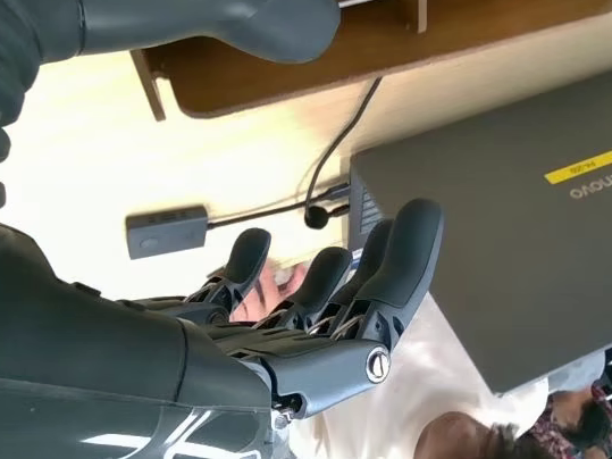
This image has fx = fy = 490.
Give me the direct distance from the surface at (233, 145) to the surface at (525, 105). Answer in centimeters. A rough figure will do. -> I get 30 centimeters.
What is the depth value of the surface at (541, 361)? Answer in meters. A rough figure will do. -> About 0.31 meters.
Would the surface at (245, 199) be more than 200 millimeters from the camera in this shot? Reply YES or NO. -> YES.
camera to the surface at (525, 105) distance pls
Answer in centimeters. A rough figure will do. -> 49 centimeters from the camera.
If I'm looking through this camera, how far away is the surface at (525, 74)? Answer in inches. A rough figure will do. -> Approximately 18 inches.
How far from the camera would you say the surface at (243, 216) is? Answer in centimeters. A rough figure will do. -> The depth is 50 centimeters.
